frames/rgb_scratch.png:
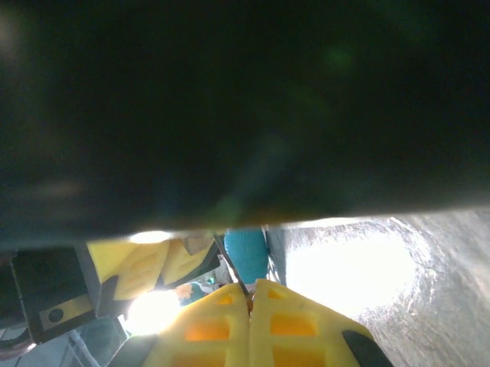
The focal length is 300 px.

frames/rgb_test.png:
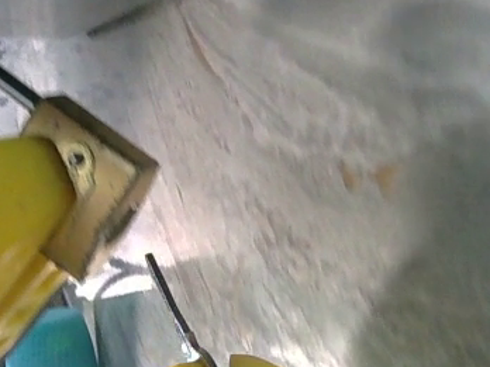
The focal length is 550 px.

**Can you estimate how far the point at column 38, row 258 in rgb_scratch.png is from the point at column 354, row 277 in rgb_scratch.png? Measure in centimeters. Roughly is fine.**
14 cm.

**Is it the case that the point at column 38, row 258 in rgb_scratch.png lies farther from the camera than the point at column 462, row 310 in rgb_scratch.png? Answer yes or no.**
Yes.

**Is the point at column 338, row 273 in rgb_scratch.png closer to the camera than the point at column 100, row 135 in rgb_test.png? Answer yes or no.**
No.

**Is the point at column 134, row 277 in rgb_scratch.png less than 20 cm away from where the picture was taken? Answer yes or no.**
Yes.

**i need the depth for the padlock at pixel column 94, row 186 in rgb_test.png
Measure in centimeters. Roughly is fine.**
10 cm.

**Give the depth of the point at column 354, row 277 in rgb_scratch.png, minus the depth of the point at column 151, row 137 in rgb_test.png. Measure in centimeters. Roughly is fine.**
-5 cm.

